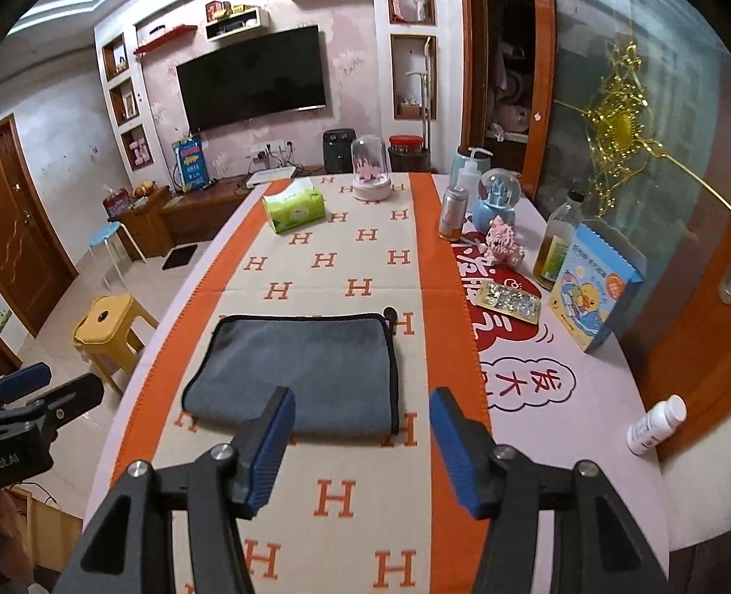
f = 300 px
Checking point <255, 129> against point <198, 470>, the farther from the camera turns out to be point <255, 129>.
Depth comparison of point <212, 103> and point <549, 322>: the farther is point <212, 103>.
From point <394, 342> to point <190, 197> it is 229 centimeters.
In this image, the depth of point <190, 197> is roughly 201 centimeters.
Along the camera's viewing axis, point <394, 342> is 44 centimeters out.
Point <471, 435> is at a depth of 9 centimeters.
